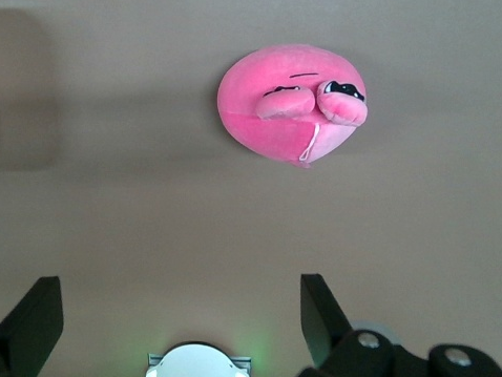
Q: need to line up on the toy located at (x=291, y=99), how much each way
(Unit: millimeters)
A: right by 97, up by 67
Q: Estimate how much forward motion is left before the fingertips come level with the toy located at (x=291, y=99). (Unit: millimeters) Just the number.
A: 256
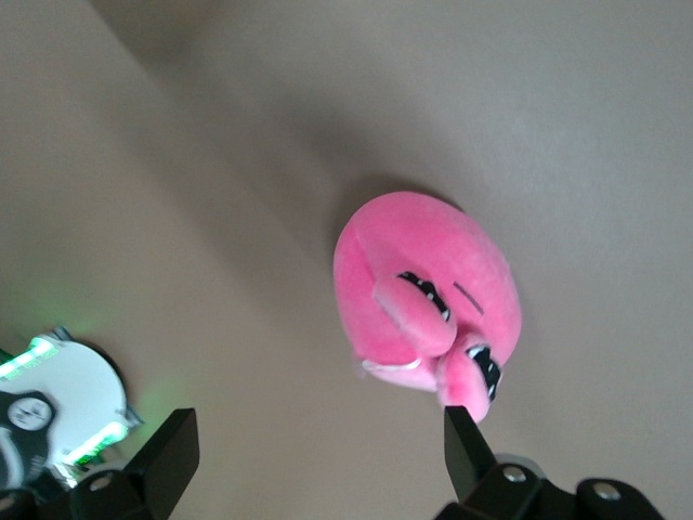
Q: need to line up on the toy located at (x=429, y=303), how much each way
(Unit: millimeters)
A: right by 62, up by 22
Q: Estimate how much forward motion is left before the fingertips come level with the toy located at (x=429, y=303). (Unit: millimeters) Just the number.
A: 100
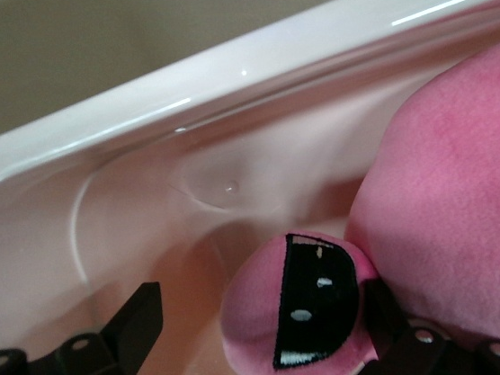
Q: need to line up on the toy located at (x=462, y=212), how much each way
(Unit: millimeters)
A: right by 70, up by 47
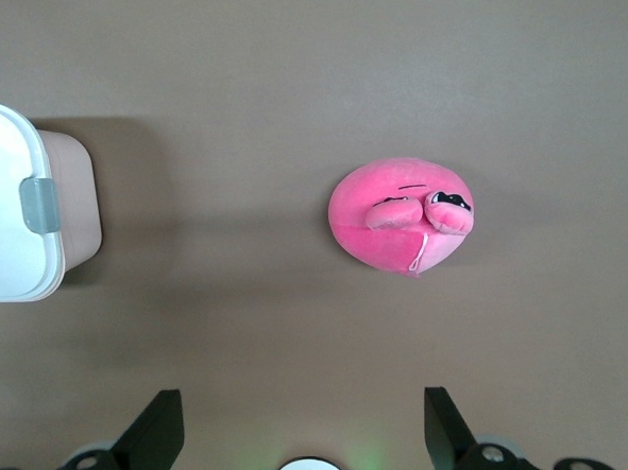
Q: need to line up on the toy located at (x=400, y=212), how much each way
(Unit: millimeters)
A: right by 85, up by 64
